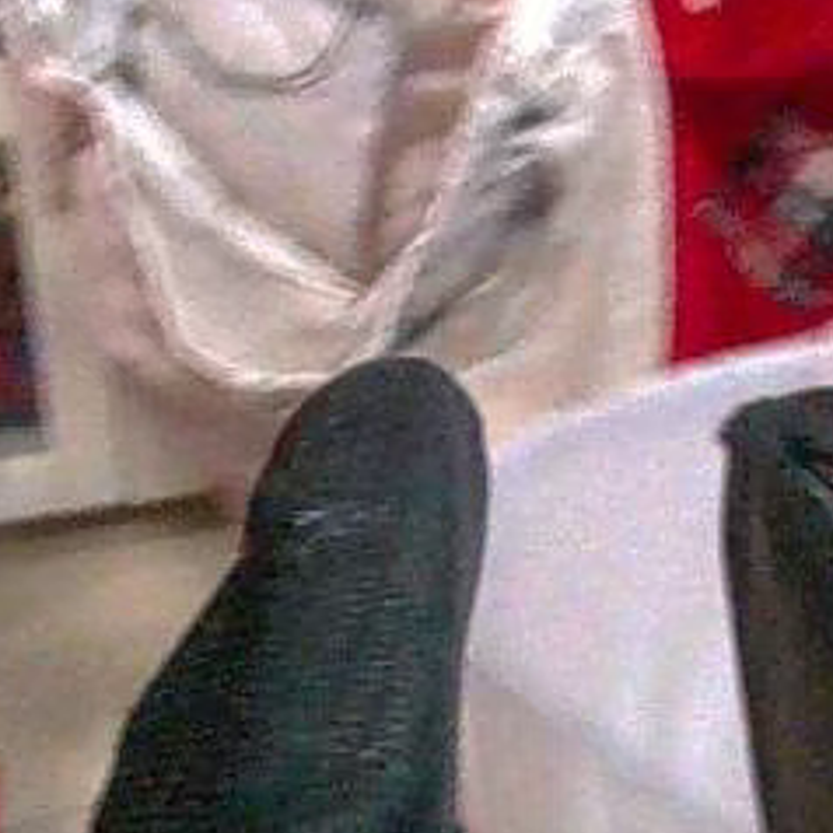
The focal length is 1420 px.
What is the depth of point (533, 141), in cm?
56.1
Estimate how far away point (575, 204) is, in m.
0.591
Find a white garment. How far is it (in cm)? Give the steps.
Location: (348, 155)
Opposite edges: (80, 116), (643, 3)
Size in the image = √((643 − 80)² + (116 − 3)²) = 574 px
True size ≈ 23.7 cm
Depth = focal length × true size ÷ size in the image = 1420 × 23.7 ÷ 574 = 58.6 cm
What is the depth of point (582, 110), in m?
0.563
